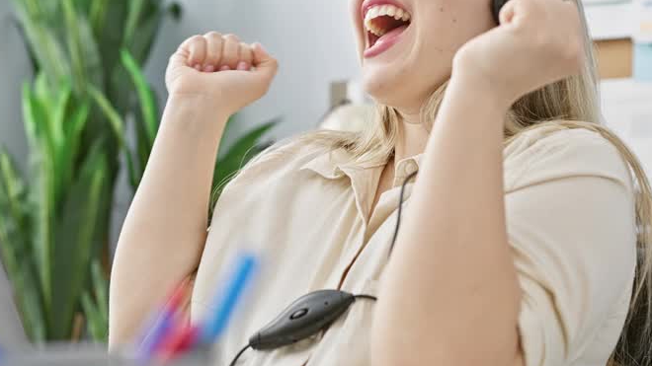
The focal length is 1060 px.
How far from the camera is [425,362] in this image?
0.79 meters

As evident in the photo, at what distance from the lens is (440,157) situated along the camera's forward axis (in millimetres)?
838

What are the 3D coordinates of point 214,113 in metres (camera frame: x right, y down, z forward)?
(-0.13, -0.08, 1.24)

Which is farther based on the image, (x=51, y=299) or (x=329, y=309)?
(x=51, y=299)

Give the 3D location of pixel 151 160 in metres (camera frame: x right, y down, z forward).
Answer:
(-0.20, -0.03, 1.25)

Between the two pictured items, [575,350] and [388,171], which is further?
[388,171]

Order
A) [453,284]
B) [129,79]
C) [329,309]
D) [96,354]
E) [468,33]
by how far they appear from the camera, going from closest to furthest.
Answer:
1. [96,354]
2. [453,284]
3. [329,309]
4. [468,33]
5. [129,79]

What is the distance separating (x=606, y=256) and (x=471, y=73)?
0.20 metres

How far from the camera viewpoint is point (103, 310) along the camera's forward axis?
9.30 ft

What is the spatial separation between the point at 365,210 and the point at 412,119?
6.0 inches

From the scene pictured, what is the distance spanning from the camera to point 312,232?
45.1 inches

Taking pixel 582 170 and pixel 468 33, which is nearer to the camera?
pixel 582 170

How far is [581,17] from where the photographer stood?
3.42ft

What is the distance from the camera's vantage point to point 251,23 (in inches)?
132

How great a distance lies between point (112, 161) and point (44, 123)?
213 millimetres

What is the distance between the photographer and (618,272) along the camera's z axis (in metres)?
0.90

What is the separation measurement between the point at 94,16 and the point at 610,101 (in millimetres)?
1427

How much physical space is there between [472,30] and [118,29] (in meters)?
2.03

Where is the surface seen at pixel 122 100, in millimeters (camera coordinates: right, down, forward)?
(-578, -237, 3041)

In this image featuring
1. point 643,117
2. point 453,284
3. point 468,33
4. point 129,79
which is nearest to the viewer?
point 453,284

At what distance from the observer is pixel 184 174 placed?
1.21m

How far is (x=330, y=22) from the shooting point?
3.18m

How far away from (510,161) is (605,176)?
11 centimetres
